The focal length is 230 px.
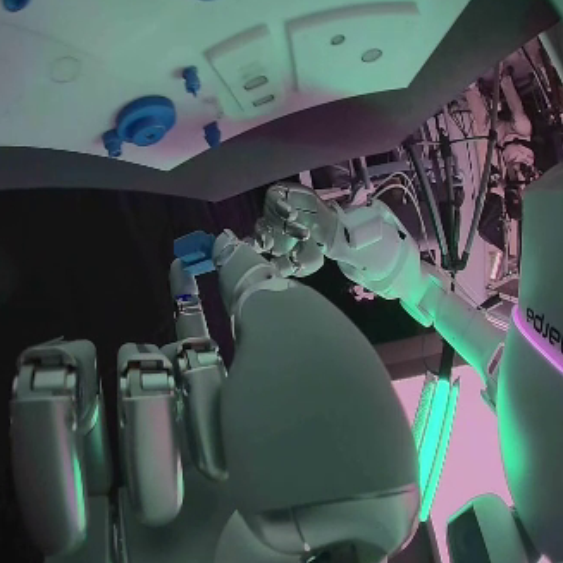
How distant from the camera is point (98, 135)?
0.176m

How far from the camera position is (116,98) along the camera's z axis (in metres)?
0.148

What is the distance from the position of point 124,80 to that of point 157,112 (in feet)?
0.160

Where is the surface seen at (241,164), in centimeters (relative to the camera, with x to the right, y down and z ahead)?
(-8.2, -21.1, 49.4)

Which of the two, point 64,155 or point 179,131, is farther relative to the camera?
point 179,131

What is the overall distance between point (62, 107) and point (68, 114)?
1.2 cm

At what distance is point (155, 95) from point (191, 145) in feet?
0.449

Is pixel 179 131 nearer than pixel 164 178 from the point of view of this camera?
Yes

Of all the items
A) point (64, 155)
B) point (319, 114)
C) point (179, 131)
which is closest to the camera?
point (64, 155)

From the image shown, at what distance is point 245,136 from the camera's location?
13.98 inches

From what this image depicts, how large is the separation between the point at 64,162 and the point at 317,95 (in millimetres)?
315

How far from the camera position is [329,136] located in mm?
462

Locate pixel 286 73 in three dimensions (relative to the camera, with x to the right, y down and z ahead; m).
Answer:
(0.012, -0.172, 0.208)

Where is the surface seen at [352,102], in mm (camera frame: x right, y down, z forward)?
(115, -220, 320)

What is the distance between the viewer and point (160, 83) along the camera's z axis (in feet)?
0.530

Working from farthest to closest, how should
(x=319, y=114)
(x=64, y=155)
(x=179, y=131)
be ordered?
1. (x=319, y=114)
2. (x=179, y=131)
3. (x=64, y=155)

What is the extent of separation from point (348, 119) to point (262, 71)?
248 mm

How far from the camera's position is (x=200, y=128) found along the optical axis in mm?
270

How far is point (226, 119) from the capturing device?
0.895ft

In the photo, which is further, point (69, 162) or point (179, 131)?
point (179, 131)

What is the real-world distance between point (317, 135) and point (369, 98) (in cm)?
13.7

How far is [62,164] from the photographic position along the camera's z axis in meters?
0.176

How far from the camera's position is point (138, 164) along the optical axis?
0.289 metres
